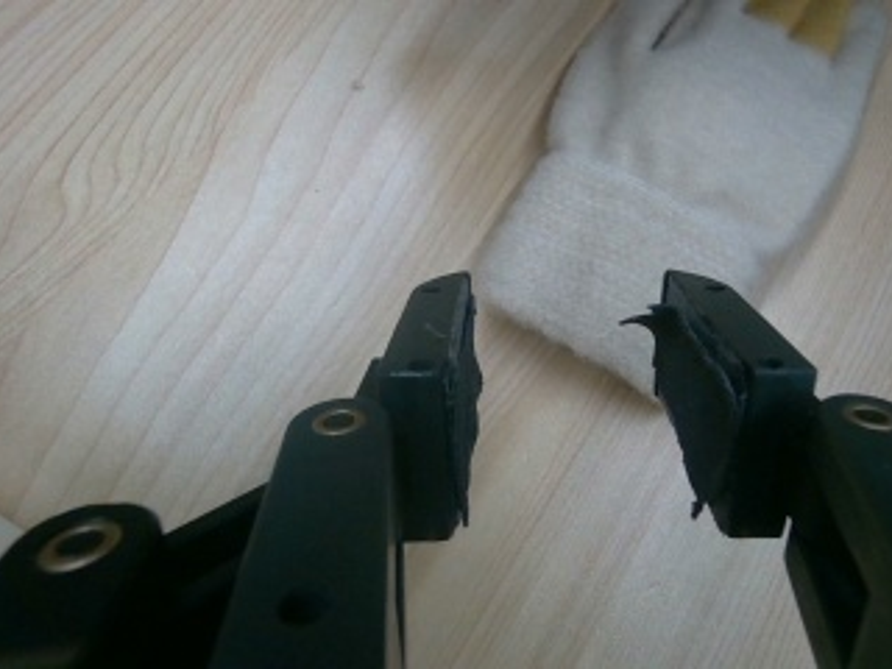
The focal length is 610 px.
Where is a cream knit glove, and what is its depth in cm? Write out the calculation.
Position in the image: (689, 154)
Endpoints: (556, 96), (812, 224)
Span in the image = sqrt((812 - 556)**2 + (224 - 96)**2) = 286 px
Physical span ~ 8.9 cm
Depth = focal length * physical span / span in the image = 610 * 8.9 / 286 = 19.0 cm
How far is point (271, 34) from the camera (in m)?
0.203
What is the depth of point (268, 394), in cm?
16.9
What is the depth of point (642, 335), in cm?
16.2
